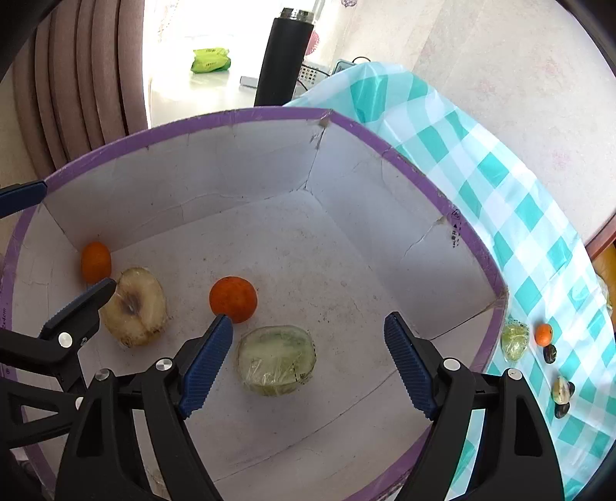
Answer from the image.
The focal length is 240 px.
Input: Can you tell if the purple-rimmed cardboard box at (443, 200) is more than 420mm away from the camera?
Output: No
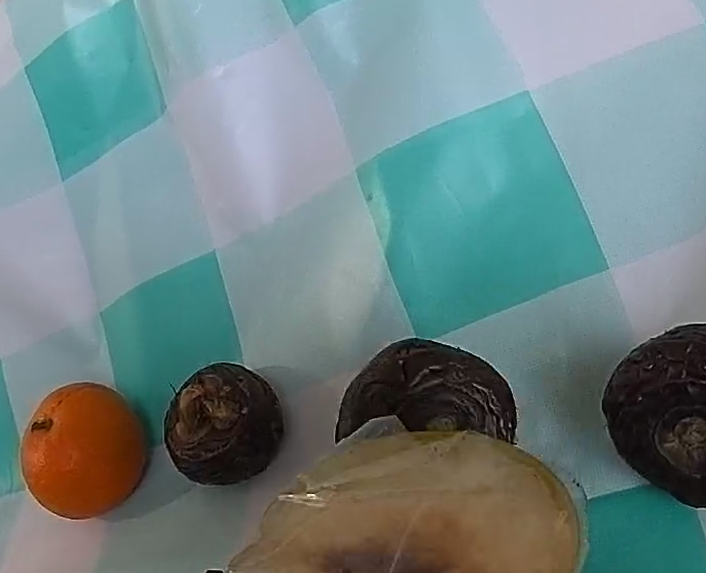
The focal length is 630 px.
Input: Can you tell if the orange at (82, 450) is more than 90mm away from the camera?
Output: Yes
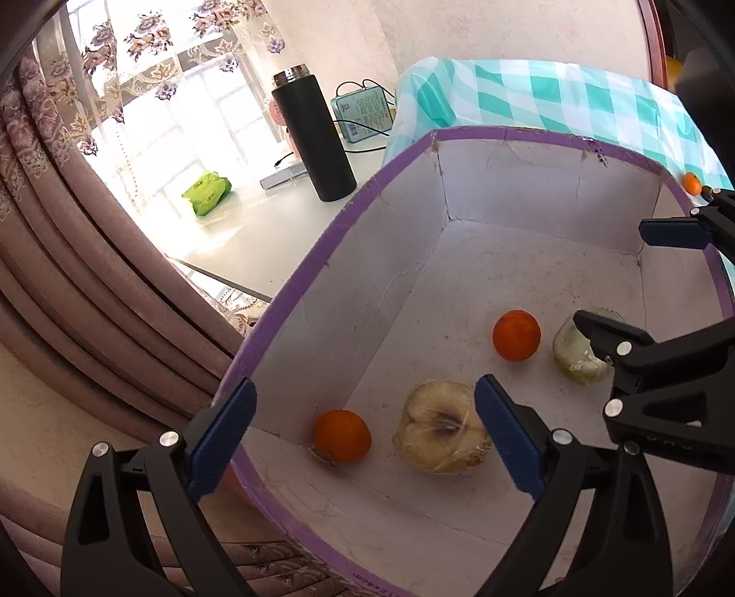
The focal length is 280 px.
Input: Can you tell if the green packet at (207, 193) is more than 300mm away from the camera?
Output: Yes
